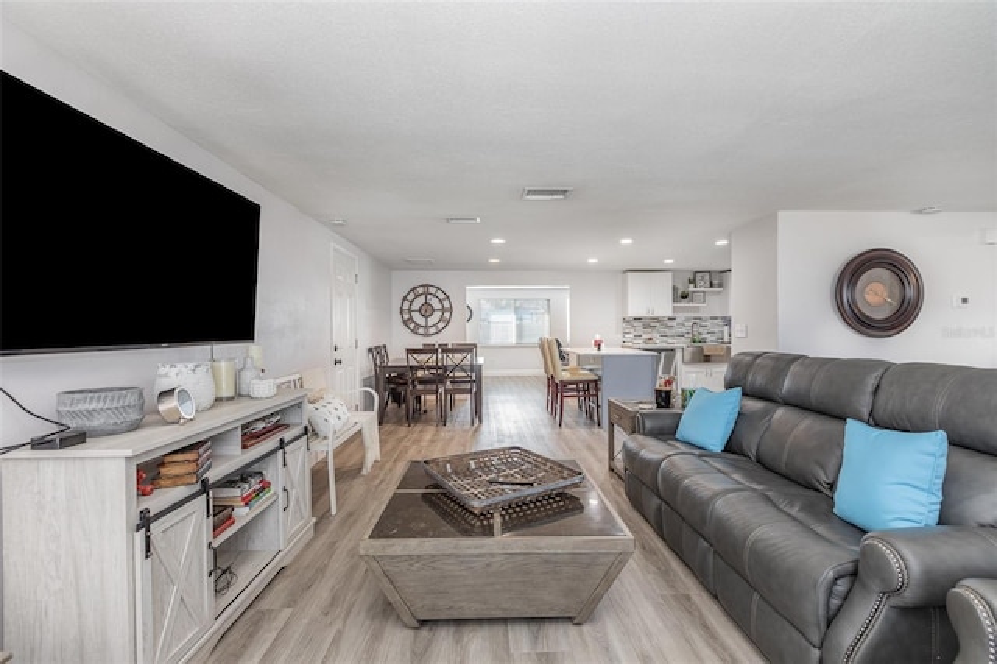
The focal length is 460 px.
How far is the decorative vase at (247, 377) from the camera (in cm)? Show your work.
Opposite edges: (254, 359), (239, 395)
Actual size ~ 21.1 cm
Apparent size = sqrt((254 - 239)**2 + (395 - 359)**2) = 39 px
Distance from the camera = focal length * actual size / apparent size = 460 * 21.1 / 39 = 248.9 cm
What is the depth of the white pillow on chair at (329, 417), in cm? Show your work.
Opposite edges: (308, 416), (350, 416)
Actual size ~ 29.8 cm
Apparent size = 350 - 308 = 42 px
Distance from the camera = focal length * actual size / apparent size = 460 * 29.8 / 42 = 326.4 cm
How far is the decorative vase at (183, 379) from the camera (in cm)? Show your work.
Opposite edges: (153, 386), (215, 386)
Actual size ~ 27.1 cm
Apparent size = 215 - 153 = 62 px
Distance from the camera = focal length * actual size / apparent size = 460 * 27.1 / 62 = 201.1 cm
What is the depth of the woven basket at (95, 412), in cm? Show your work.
Opposite edges: (56, 415), (144, 409)
Actual size ~ 30.1 cm
Apparent size = sqrt((144 - 56)**2 + (415 - 409)**2) = 88 px
Distance from the camera = focal length * actual size / apparent size = 460 * 30.1 / 88 = 157.3 cm
